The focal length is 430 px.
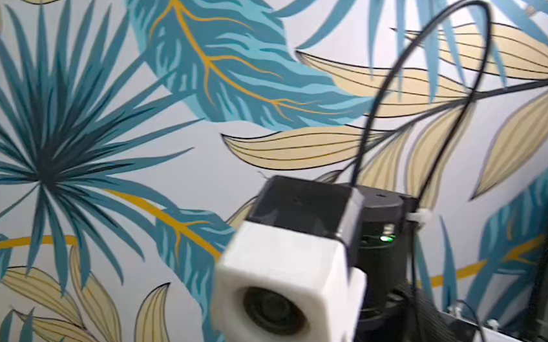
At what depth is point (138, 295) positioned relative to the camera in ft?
2.222

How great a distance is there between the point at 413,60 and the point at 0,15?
63.8 centimetres

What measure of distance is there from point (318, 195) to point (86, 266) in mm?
638

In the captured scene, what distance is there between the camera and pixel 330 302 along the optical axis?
0.374 feet

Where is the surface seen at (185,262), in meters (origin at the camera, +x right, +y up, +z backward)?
(-0.144, -0.139, -0.677)

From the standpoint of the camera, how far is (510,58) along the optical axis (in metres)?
0.691

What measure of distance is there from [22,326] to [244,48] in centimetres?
57.6

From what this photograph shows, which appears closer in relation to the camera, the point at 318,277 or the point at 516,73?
the point at 318,277

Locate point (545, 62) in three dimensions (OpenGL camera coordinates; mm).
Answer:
(344, 132, -695)

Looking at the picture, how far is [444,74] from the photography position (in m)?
0.685

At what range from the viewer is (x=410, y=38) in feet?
2.222

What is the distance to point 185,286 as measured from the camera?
2.231 feet

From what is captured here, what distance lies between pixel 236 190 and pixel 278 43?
20.9 centimetres

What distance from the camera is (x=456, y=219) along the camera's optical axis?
0.700 metres

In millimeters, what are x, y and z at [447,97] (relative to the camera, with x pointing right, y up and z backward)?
(226, 93, -687)

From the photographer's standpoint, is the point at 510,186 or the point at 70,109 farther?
the point at 510,186

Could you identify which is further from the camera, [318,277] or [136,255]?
[136,255]

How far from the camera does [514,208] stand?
0.704m

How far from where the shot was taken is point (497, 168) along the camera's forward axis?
0.699m

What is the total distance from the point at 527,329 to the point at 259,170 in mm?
409

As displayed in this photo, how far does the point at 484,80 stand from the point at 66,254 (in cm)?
66.7
